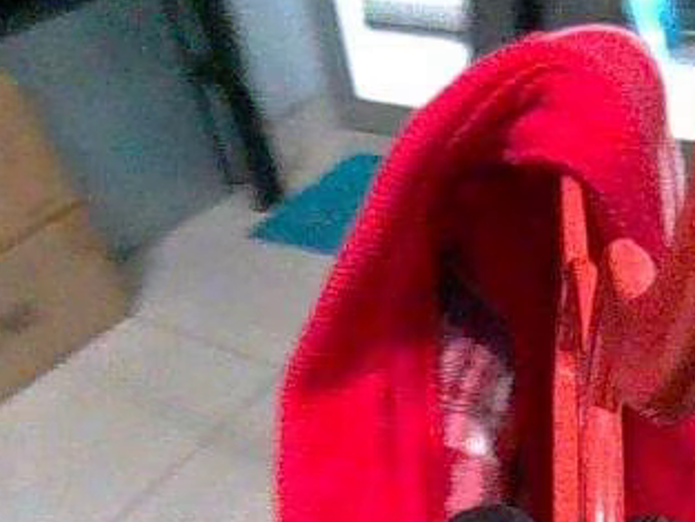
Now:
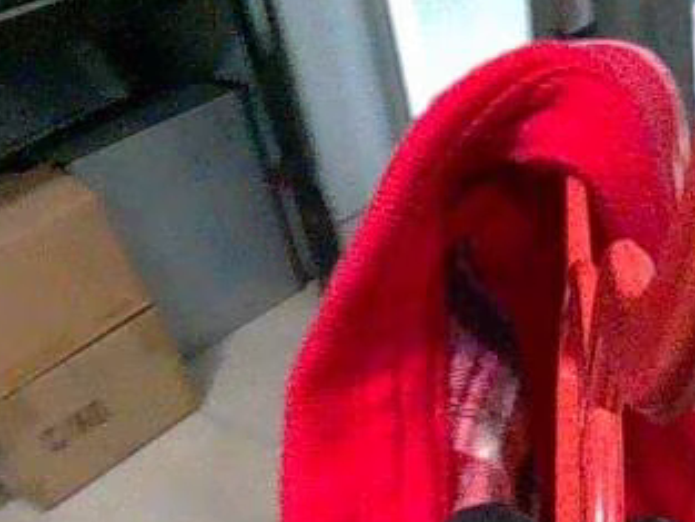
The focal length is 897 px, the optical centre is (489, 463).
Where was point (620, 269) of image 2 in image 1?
on the gripper
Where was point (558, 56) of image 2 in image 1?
on the gripper
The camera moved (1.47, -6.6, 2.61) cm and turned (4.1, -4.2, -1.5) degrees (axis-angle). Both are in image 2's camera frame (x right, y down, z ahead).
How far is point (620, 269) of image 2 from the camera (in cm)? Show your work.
Same point in image 1: it moves with the camera, so can't triangulate
Depth ≈ 9.8 cm
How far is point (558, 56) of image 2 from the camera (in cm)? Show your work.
Same point in image 1: it moves with the camera, so can't triangulate
Depth ≈ 11.9 cm
